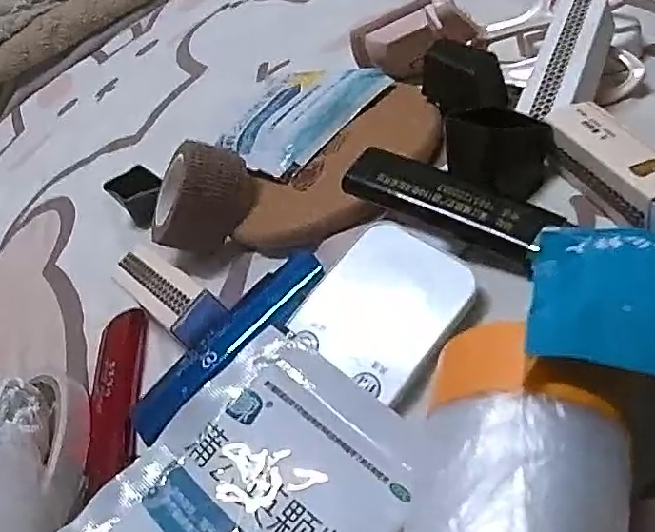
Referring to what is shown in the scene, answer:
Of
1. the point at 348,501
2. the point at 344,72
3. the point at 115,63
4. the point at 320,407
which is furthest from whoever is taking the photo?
the point at 115,63

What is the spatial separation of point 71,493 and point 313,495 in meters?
0.096

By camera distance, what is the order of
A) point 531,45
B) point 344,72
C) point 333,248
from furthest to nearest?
point 344,72, point 531,45, point 333,248

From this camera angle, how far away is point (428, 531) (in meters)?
0.086

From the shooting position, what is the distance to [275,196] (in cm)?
22.6

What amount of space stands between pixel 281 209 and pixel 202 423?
0.303 ft

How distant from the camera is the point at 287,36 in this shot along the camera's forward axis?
361 mm

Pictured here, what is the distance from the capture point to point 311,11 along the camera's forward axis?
0.375 meters

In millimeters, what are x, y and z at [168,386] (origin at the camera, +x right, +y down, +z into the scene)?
(-53, 37, 185)

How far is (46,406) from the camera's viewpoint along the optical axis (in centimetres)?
20.3

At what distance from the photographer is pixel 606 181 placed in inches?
5.85

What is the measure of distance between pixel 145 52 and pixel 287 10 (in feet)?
0.513

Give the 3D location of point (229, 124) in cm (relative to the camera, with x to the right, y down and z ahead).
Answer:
(-5.3, -7.5, 30.0)

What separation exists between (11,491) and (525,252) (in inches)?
6.52

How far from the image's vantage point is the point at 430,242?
17.3 cm

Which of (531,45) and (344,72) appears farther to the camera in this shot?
(344,72)

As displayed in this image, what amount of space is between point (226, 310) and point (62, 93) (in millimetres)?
455

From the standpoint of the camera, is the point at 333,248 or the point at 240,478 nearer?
the point at 240,478

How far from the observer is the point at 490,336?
105 mm

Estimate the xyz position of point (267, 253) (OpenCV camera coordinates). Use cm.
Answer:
(-2.3, -0.5, 21.9)

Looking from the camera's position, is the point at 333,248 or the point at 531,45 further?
the point at 531,45

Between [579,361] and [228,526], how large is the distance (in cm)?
9.0

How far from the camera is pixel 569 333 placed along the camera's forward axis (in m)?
0.093
